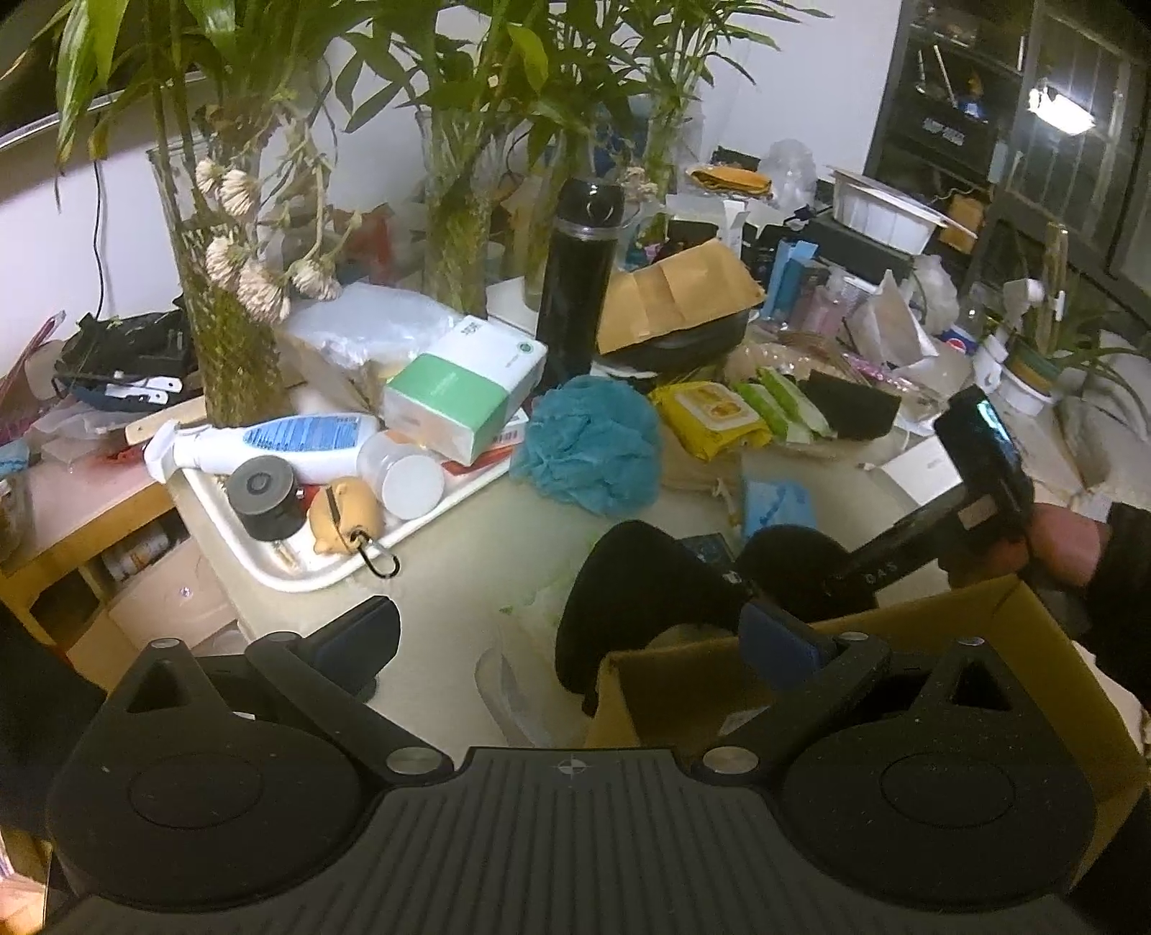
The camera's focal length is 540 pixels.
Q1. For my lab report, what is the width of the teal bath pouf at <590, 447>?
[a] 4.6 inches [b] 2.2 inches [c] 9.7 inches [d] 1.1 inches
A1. [a] 4.6 inches

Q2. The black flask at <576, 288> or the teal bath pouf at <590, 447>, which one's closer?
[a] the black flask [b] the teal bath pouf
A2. [b] the teal bath pouf

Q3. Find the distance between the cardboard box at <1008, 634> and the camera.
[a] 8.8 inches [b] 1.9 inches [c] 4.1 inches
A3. [a] 8.8 inches

